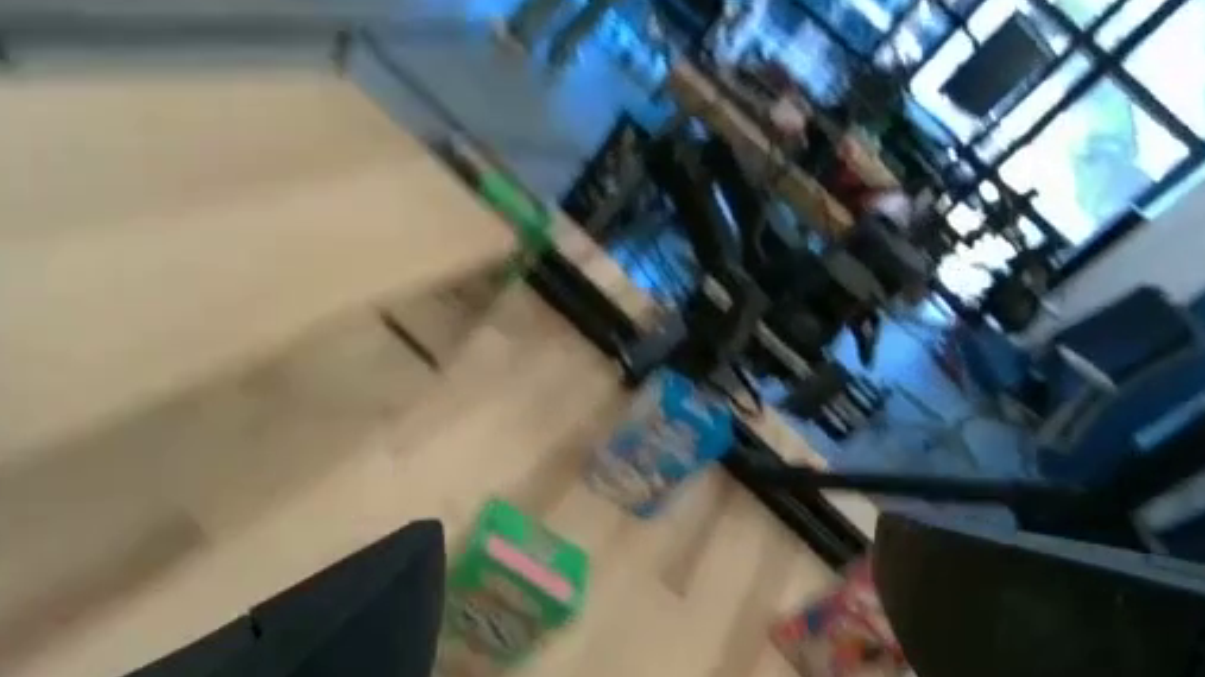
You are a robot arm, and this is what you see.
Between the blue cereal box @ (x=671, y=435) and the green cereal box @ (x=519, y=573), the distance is 0.263 meters.
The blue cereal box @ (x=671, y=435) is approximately 0.076 meters in width.
